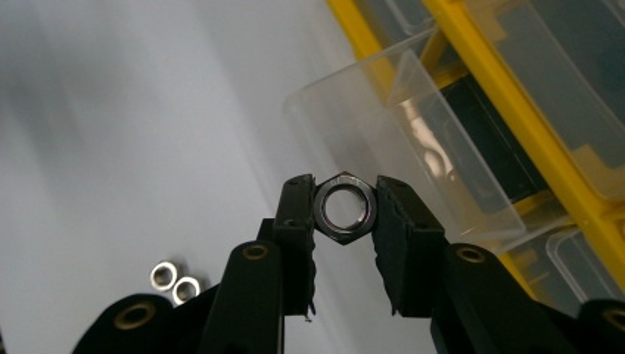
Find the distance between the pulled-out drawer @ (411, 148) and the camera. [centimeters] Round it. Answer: 27 cm
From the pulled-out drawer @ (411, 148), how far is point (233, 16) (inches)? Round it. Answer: 8 in
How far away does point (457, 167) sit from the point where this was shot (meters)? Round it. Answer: 0.19 m
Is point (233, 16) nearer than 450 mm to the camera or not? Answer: yes
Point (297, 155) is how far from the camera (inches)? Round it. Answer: 11 in
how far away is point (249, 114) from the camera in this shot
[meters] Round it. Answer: 0.28 m
